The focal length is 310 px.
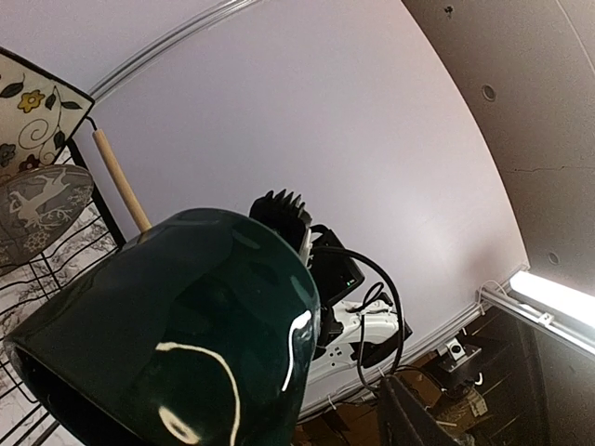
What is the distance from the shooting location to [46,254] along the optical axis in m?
0.39

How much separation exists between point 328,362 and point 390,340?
0.12m

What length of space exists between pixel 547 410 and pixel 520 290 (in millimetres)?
4112

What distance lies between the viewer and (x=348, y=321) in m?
0.38

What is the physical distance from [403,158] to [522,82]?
4.944 feet

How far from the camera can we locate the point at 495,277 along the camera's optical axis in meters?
0.79

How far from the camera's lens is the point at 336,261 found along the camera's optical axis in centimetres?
27.1

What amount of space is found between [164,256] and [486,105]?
2.42 meters

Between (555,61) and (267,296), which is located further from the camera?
(555,61)

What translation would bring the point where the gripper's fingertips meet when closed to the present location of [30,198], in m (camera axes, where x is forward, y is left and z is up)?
(0.160, 0.301, 0.087)

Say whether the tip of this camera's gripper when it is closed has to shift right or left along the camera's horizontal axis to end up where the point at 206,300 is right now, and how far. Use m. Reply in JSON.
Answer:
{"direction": "left", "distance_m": 0.024}

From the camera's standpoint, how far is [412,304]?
77.1 centimetres

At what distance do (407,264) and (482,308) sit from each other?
28.0cm

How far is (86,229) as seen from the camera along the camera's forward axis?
0.54 meters

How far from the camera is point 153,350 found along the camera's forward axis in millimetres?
55

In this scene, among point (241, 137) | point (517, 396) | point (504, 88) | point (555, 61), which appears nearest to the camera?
point (241, 137)

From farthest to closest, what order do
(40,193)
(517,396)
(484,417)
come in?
(517,396)
(484,417)
(40,193)

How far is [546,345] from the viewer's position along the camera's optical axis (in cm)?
259.5

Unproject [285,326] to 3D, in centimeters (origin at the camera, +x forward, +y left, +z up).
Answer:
(8.7, 0.5, -2.8)

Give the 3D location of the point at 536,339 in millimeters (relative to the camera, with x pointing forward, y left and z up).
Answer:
(2793, -2709, -1284)

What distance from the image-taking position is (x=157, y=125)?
2.203 feet

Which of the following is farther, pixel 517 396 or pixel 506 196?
pixel 517 396

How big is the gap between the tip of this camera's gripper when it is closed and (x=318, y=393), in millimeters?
777

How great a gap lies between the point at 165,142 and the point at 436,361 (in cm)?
92.8

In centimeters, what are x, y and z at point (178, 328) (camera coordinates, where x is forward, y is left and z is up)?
(6.2, 2.7, -2.2)

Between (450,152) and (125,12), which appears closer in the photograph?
(125,12)

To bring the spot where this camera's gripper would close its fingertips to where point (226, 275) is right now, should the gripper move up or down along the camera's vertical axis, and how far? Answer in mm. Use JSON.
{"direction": "up", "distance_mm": 41}
